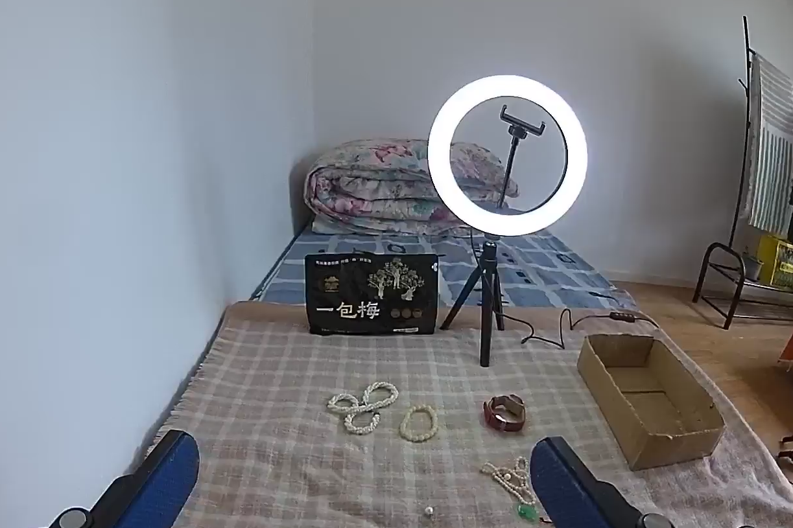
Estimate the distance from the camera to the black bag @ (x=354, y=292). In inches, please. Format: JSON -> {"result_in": 27.7}
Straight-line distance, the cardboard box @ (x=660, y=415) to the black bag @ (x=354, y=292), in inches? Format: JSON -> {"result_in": 22.3}
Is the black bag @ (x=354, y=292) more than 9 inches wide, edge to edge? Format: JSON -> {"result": false}
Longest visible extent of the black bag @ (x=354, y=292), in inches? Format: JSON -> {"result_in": 9.2}
